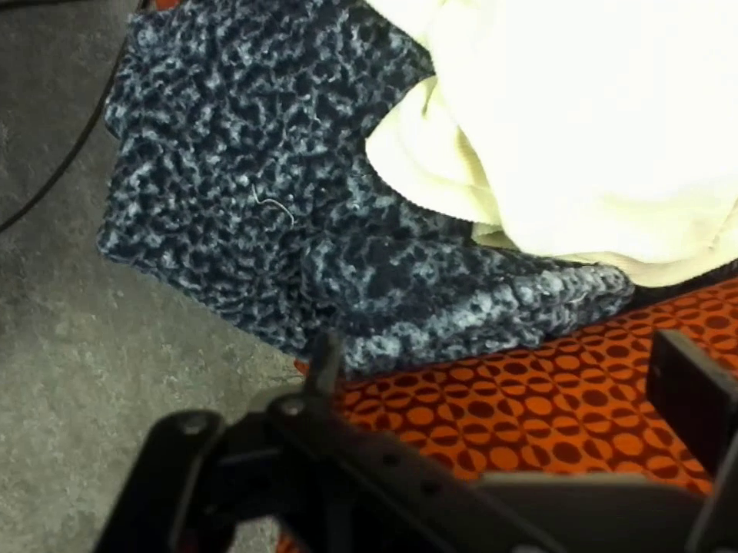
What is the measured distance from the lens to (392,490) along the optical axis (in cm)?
8.5

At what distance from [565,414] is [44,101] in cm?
90.1

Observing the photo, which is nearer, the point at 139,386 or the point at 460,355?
the point at 460,355

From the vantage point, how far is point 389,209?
29.6 centimetres

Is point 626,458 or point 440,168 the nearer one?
point 626,458

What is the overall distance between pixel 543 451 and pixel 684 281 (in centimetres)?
19.1

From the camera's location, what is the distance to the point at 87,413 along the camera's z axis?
1.018 m

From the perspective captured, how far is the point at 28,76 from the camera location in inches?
33.61

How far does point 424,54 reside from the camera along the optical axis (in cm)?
27.8

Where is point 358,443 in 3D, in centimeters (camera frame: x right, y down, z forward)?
(-0.2, 2.9, 9.6)

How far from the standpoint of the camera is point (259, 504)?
0.116m

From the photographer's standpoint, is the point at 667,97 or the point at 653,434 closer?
the point at 653,434

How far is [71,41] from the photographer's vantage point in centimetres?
84.6

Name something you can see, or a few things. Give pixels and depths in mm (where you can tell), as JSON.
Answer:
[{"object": "fuzzy dark-blue fabric", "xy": [222, 170], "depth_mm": 306}, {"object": "black cable", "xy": [36, 199]}, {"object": "grey floor", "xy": [82, 368], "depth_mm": 995}]

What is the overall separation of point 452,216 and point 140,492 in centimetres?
23.3

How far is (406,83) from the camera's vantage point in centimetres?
28.0

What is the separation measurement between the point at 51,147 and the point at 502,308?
33.61 inches

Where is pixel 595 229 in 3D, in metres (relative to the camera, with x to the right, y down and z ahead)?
(0.122, -0.026, 0.301)
